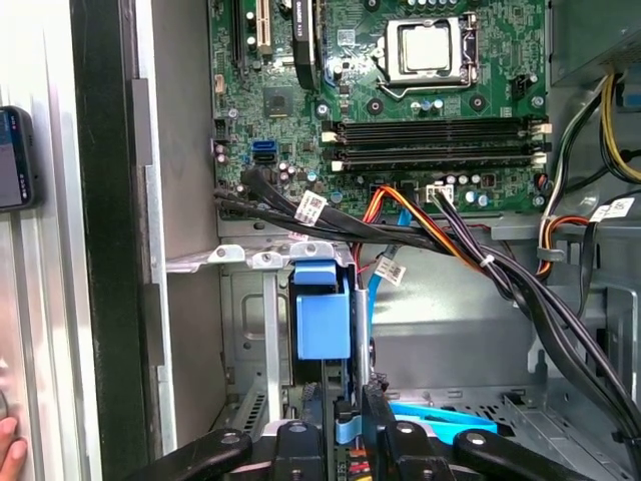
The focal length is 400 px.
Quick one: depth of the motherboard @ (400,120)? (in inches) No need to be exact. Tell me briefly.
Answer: The camera sees the motherboard @ (400,120) at a depth of 11 inches.
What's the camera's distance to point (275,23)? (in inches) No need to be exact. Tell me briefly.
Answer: Measured from the camera, point (275,23) is 11 inches away.
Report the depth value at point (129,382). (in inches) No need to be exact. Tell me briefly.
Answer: The distance between the lens and point (129,382) is 6 inches.
